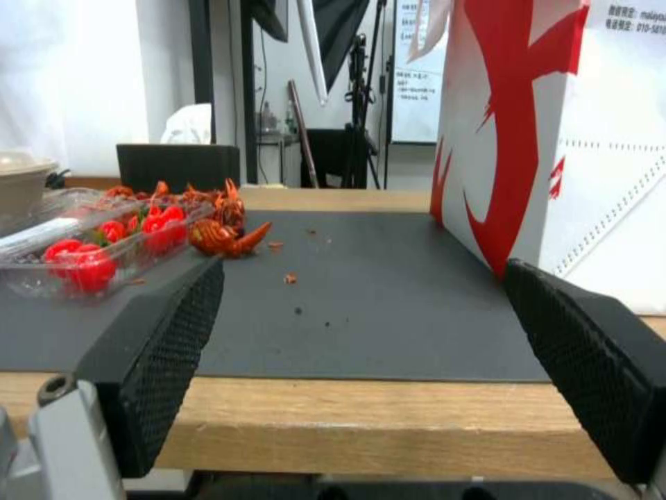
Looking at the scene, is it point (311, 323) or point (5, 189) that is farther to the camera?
point (5, 189)

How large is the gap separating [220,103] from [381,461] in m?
1.10

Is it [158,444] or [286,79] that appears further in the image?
[286,79]

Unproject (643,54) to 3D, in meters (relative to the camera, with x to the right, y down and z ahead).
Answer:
(0.205, -0.098, 0.223)

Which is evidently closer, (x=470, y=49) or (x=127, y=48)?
(x=470, y=49)

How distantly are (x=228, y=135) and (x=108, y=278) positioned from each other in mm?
970

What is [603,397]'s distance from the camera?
0.252ft

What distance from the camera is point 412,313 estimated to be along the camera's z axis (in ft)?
0.84

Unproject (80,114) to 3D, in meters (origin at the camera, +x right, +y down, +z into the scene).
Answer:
(-0.571, -0.230, 0.745)

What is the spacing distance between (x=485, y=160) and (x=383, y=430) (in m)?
0.25

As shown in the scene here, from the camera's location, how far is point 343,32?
130.6cm

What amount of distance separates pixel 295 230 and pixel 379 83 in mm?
2286

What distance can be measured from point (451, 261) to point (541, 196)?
0.12 m

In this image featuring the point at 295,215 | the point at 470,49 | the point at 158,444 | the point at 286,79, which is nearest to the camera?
the point at 158,444

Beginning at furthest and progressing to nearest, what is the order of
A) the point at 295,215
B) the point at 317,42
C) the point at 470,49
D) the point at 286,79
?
the point at 286,79, the point at 317,42, the point at 295,215, the point at 470,49

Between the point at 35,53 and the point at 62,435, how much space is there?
100.4 cm

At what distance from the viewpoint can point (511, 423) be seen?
16.0 centimetres

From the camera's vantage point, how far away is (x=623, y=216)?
0.803 feet

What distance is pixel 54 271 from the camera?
0.27 metres

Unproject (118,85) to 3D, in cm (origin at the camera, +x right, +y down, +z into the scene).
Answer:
(-47.1, -27.2, 72.6)

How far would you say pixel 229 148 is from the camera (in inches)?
28.38

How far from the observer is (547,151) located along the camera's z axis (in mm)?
242

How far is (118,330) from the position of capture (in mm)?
82
